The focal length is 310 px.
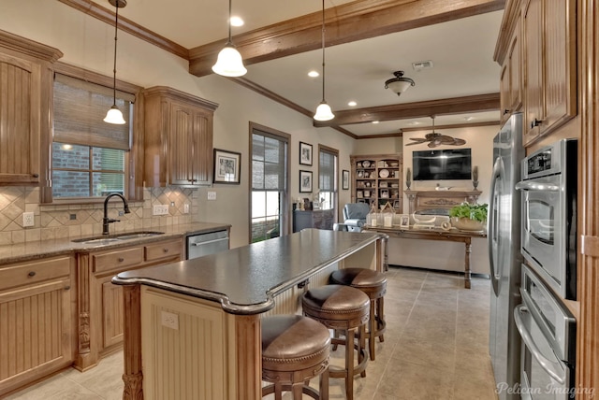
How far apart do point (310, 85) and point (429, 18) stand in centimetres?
260

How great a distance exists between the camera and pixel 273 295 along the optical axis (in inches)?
50.0

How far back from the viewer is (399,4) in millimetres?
2756

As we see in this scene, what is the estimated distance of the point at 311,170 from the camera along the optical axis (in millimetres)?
6848

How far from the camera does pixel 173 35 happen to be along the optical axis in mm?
3488

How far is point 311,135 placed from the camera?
689 cm

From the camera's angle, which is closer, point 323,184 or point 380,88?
point 380,88

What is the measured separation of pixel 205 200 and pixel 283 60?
2.10 meters

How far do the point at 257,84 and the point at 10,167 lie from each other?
3.47 meters

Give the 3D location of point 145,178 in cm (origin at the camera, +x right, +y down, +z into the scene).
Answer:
(-165, -23, 337)

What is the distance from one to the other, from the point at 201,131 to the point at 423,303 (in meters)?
3.40

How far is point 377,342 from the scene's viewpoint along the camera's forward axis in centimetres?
289

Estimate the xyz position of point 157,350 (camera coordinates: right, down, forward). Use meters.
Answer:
(-0.67, 0.71, 1.48)

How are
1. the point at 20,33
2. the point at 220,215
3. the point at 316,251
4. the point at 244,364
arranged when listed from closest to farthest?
1. the point at 244,364
2. the point at 316,251
3. the point at 20,33
4. the point at 220,215

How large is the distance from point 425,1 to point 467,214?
125 inches

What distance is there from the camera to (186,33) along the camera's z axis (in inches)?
135

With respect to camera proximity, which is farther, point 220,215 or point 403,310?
point 220,215

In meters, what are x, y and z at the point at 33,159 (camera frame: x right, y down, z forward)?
(-1.96, -0.30, 2.31)

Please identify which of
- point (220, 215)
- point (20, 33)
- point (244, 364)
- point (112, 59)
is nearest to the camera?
point (244, 364)

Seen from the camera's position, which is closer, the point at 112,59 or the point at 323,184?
the point at 112,59

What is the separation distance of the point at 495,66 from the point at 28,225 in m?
5.51

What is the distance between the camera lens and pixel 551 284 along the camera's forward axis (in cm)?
107

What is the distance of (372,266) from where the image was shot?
316 cm
